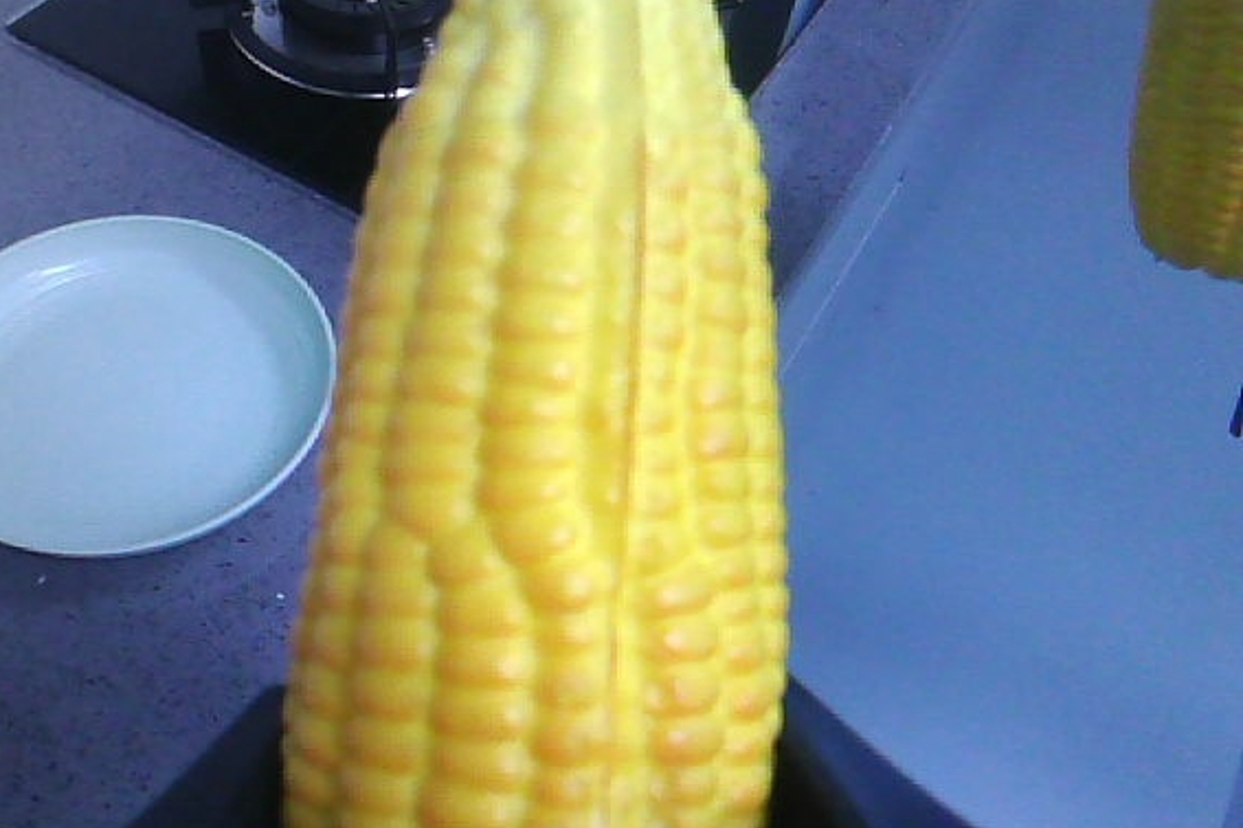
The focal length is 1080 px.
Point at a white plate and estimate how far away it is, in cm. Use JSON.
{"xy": [113, 387], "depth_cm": 53.4}
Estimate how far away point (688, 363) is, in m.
0.092
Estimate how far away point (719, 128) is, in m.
0.096
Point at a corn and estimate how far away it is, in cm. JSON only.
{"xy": [536, 675], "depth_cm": 8.4}
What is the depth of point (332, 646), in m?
0.091
